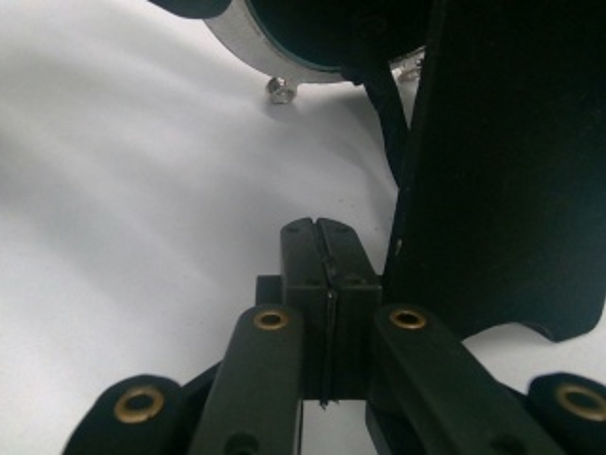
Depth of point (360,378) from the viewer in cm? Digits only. 7.7
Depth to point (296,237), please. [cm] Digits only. 9.5
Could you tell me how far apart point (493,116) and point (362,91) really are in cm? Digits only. 8.5
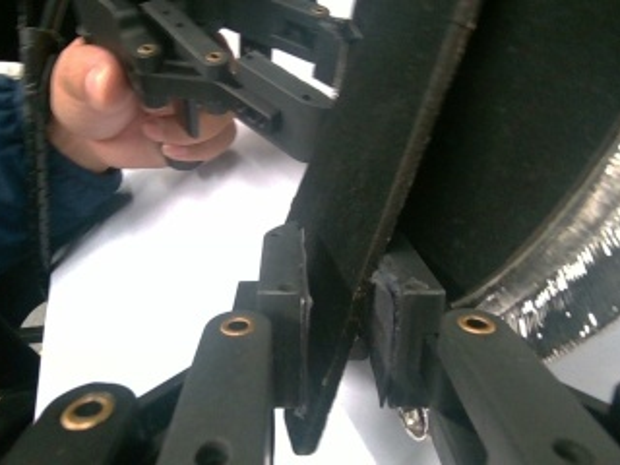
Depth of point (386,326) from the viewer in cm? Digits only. 7.8
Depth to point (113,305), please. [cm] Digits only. 22.4
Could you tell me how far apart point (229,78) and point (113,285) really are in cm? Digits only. 15.4
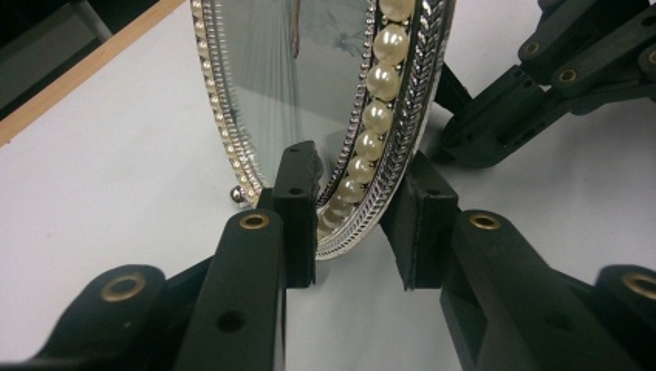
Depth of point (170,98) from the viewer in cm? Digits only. 26.1
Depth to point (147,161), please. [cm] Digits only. 22.0
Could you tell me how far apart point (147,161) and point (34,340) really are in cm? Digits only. 11.1
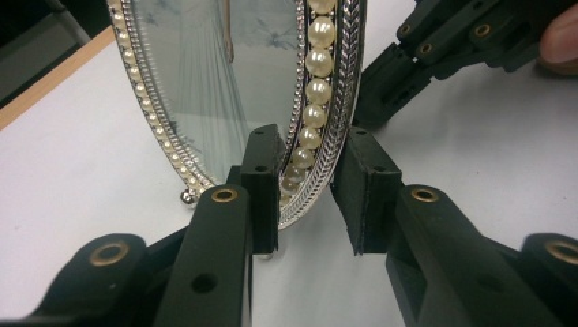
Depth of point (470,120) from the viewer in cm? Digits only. 17.1
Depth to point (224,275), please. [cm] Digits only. 5.3
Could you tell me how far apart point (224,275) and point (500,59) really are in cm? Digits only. 13.7
